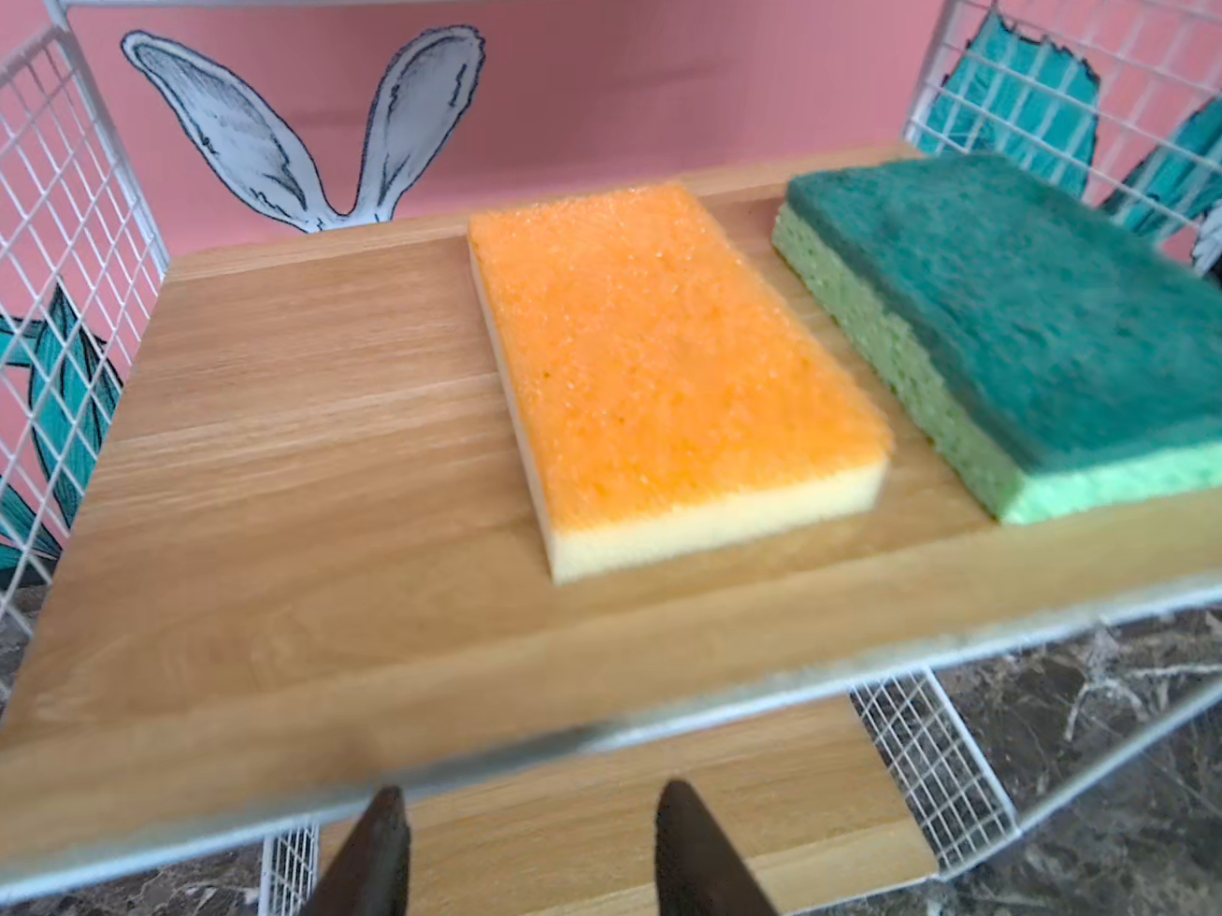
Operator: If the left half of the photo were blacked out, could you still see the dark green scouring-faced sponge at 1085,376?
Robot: yes
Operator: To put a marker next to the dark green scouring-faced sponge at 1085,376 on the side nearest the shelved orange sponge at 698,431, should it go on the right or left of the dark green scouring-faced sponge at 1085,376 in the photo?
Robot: left
